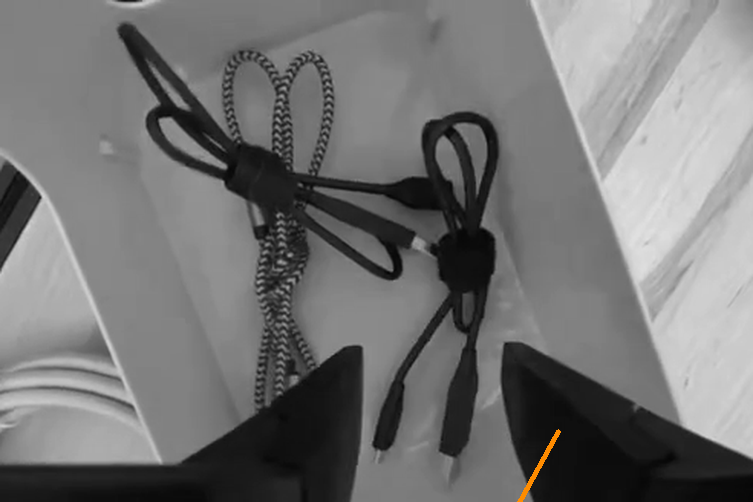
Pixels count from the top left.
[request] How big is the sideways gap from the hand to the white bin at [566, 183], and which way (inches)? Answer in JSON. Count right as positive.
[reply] {"right_in": 1.4}
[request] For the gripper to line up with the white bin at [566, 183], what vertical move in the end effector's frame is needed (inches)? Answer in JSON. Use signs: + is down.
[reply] {"down_in": -1.3}
